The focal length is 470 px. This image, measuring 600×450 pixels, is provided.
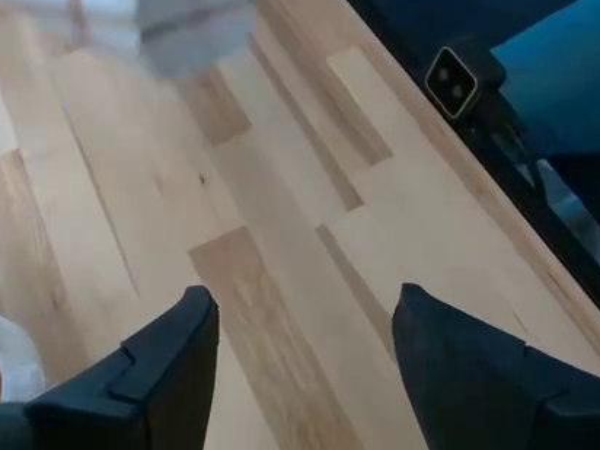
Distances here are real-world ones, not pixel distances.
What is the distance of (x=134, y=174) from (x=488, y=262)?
0.27 metres

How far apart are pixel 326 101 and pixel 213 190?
12.5cm

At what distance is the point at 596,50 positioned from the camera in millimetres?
713

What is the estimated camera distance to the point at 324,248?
34.6 centimetres

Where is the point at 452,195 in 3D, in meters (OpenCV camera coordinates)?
(0.114, -0.022, 0.369)

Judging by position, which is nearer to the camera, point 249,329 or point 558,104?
point 249,329

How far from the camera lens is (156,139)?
378mm

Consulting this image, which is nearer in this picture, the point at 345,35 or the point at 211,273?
the point at 211,273

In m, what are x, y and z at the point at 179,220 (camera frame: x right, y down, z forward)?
(-0.091, -0.003, 0.349)

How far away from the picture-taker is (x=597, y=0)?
73.6 cm

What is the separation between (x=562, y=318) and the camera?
33.4 centimetres

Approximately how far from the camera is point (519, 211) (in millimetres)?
366

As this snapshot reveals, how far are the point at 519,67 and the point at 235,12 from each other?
1.633ft

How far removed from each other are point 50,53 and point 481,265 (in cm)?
40.6

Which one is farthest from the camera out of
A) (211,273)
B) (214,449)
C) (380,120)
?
(380,120)

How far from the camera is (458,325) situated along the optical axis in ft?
0.28

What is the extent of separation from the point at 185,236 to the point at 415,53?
25.9cm

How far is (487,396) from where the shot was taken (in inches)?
2.78

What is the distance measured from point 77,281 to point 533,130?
70.6 cm

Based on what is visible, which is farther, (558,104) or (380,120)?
(558,104)

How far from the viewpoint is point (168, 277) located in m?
0.33

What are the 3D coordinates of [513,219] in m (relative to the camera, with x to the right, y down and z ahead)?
(0.157, -0.004, 0.364)

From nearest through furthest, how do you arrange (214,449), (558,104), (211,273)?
(214,449) → (211,273) → (558,104)
